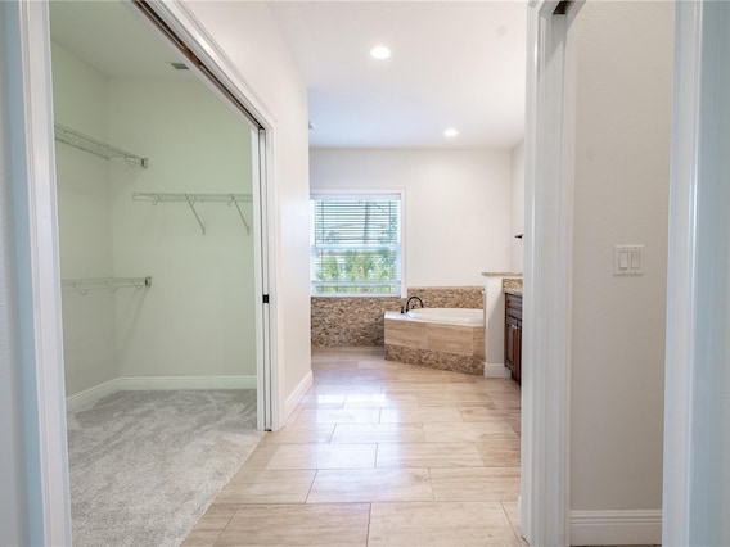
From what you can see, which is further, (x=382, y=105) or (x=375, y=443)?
(x=382, y=105)

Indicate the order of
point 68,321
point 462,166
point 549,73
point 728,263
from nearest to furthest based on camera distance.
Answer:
1. point 728,263
2. point 549,73
3. point 68,321
4. point 462,166

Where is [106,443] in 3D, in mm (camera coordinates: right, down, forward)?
(-1631, 1078, 2393)

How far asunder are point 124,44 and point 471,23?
8.22 feet

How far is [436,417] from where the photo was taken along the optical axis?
2688 millimetres

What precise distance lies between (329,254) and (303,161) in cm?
207

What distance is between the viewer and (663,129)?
1380 mm

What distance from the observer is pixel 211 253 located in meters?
3.35

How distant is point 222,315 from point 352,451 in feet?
5.85

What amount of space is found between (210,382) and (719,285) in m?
3.55

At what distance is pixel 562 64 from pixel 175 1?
145 centimetres

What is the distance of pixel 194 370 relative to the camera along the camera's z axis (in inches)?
133

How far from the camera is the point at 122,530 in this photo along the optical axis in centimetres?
162

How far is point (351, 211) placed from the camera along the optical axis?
5.21 m

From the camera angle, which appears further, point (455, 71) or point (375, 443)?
point (455, 71)

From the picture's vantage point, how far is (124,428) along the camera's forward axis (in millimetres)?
2605

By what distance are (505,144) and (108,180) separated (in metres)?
4.48

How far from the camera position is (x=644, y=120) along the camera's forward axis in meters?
1.39

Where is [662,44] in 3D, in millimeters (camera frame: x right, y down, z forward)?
(1147, -883, 1366)

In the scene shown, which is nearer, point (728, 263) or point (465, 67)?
point (728, 263)

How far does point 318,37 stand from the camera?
2.66 metres

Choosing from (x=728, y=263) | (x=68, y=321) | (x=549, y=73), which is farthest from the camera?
(x=68, y=321)

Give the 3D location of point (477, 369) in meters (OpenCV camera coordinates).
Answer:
(1.18, 1.00, 3.77)
